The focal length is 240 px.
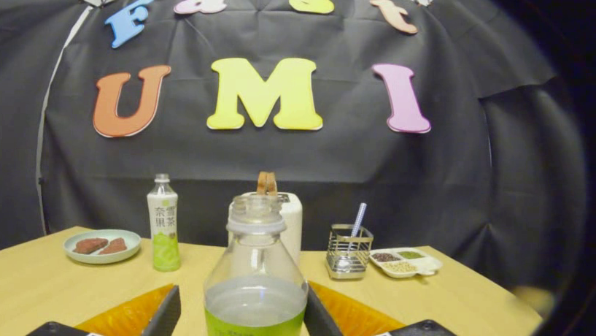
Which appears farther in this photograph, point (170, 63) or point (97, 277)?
point (170, 63)

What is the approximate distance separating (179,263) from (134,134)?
50.0cm

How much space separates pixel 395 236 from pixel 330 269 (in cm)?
33.9

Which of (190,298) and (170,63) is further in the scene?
(170,63)

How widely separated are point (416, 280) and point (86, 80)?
1.31m

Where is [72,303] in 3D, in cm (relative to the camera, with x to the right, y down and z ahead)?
(-33.2, 23.4, 16.6)

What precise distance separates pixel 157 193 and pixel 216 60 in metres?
0.55

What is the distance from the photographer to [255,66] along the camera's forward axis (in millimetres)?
681

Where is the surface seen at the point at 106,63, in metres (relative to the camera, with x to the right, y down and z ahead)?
(-0.714, -0.535, 0.613)

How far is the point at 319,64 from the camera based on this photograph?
702mm

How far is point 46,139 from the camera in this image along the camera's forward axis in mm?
536

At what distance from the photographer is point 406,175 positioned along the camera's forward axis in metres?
0.68

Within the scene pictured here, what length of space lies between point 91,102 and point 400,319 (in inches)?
44.77

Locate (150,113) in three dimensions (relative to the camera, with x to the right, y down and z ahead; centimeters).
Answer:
(-45.2, -21.7, 62.6)

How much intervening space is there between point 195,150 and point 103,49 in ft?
2.44

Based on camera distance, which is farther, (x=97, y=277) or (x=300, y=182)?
(x=300, y=182)

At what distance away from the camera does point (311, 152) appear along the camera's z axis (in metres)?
0.66

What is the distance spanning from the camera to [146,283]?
0.32 meters

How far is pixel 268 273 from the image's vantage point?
11.1 centimetres

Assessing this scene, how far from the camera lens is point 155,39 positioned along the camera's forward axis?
2.137ft

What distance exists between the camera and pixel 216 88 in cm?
65.9
